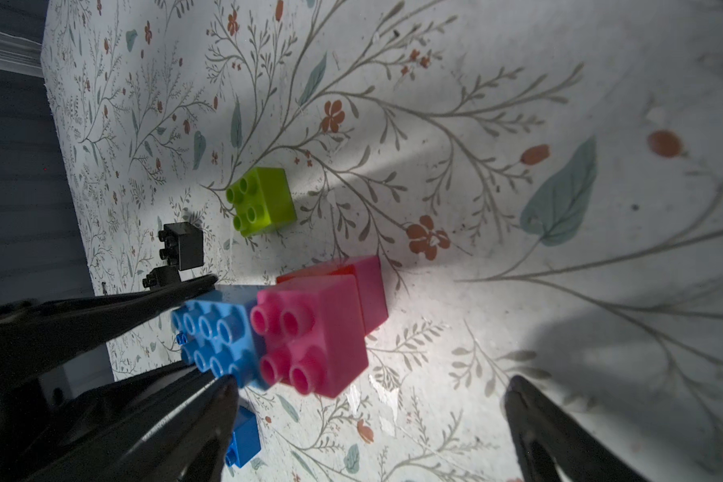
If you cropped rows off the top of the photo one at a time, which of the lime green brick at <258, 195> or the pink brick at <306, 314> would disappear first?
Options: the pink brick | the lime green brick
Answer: the lime green brick
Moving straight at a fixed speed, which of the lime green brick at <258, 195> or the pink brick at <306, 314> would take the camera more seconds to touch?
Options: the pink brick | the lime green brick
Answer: the lime green brick
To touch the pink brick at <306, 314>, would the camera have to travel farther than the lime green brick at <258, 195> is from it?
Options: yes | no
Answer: no
